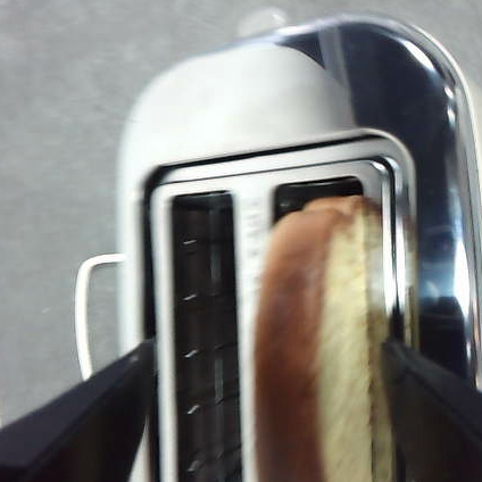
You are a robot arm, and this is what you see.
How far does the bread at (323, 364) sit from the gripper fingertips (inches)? Around 1 inch, I'd say.
